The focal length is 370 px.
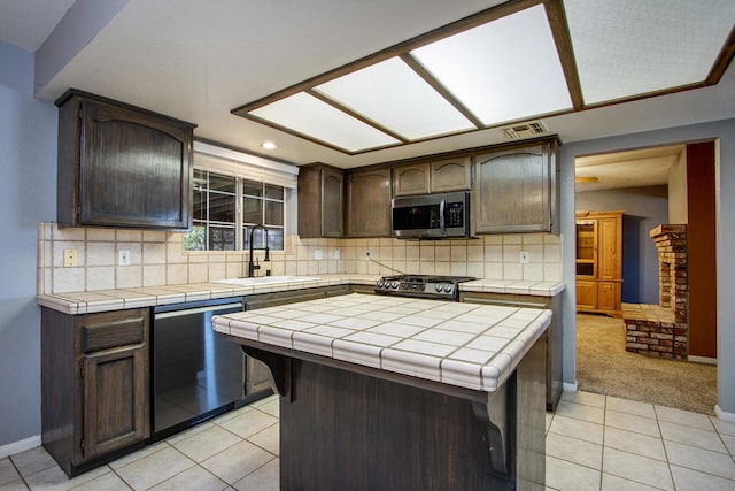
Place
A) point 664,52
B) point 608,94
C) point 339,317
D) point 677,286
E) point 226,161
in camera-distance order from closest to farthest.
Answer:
point 339,317 < point 664,52 < point 608,94 < point 226,161 < point 677,286

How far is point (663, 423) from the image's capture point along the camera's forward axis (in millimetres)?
2479

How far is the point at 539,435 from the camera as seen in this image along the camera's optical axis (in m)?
1.44

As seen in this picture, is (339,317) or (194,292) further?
(194,292)

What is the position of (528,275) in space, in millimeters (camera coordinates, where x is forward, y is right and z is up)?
(3270, 1445, -267)

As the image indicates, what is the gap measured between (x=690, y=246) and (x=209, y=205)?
15.7 feet

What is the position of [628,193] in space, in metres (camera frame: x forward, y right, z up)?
(6.57, 4.70, 0.93)

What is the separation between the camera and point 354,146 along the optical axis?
314 centimetres

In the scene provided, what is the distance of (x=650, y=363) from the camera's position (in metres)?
3.76

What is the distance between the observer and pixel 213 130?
2781mm

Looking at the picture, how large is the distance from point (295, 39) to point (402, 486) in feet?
5.95

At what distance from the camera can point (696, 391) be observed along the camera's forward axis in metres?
3.02

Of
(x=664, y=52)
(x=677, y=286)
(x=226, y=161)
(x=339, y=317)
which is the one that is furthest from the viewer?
(x=677, y=286)

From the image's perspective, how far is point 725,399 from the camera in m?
2.53

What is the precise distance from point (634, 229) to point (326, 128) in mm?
6352

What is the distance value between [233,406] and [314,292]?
3.48 feet

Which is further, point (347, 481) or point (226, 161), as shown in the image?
point (226, 161)

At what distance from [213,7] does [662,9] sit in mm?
1683

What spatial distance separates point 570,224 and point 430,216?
46.0 inches

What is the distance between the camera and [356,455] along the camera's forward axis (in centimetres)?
134

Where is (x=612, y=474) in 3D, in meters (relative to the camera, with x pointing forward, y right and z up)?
(1.92, 1.29, -1.20)

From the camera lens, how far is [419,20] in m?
1.46

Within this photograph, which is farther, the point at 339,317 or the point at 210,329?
the point at 210,329
